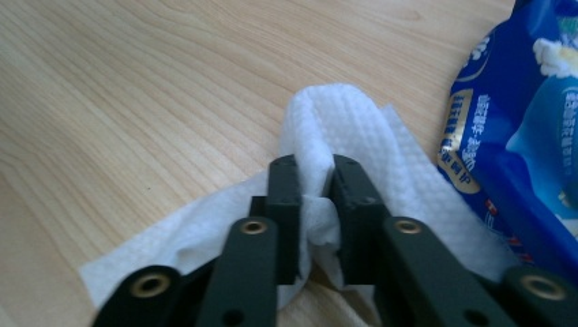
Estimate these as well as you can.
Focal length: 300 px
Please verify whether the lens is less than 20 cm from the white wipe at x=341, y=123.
Yes.
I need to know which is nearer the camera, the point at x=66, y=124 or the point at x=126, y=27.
point at x=66, y=124
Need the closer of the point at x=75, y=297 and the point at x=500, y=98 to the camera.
point at x=75, y=297
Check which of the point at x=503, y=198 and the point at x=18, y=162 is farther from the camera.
point at x=18, y=162
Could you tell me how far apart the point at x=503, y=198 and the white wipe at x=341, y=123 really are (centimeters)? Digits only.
5.5
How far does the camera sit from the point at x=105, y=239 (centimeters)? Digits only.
10.6
